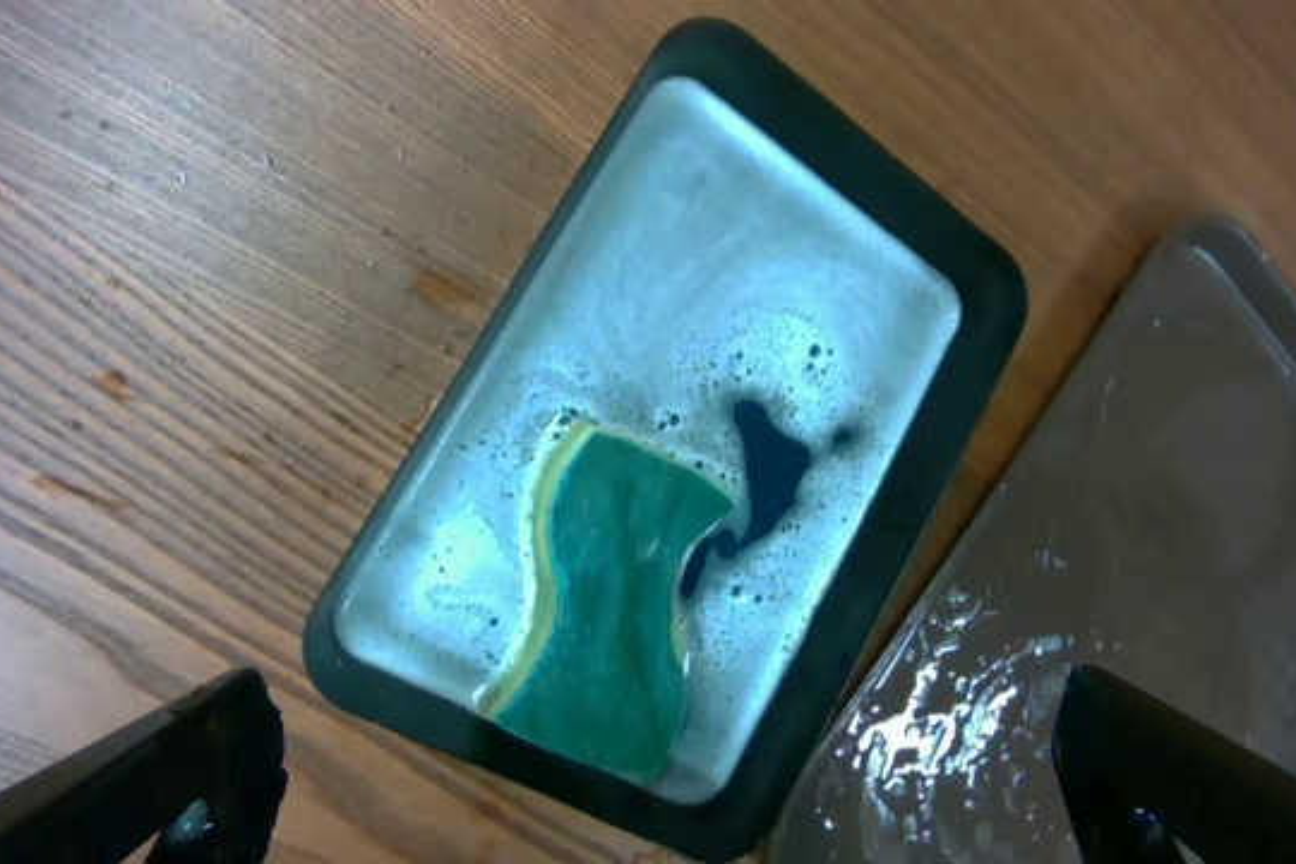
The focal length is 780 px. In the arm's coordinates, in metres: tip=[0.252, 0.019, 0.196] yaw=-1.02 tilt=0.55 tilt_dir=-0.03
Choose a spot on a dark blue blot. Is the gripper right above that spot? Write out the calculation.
Dark blue blot: pixel (764, 457)
Spot straight below the gripper: (490, 518)
Offset right in the image ≈ 0.112 m
Offset up in the image ≈ 0.023 m
Image right, in the arm's axes = (cos(yaw), sin(yaw)) = (cos(-1.02), sin(-1.02)) = (0.523, -0.852)
Image up, in the arm's axes = (-sin(yaw), cos(yaw)) = (0.852, 0.523)
Move = offset right × image right + offset up × image up = 0.112 × (0.523, -0.852) + 0.023 × (0.852, 0.523) = (0.078, -0.083) m
Target = tip + move = (0.252, 0.019) + (0.078, -0.083) = (0.330, -0.064) m
Length of the move = √(0.078² + (-0.083)²) = 0.114 m
Lined up (within 0.02 m)? 0.114 ≥ 0.02, so no
